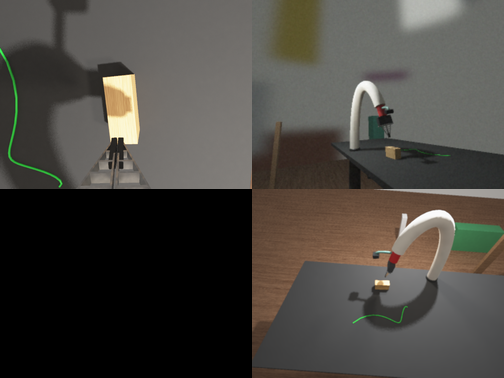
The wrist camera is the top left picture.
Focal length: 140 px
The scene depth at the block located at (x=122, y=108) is 21.0 centimetres.
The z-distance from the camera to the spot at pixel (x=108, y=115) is 21.5 centimetres.
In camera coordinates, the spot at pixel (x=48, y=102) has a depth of 29.1 centimetres.
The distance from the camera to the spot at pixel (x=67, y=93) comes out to 28.2 centimetres.
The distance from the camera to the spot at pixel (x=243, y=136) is 24.5 centimetres.
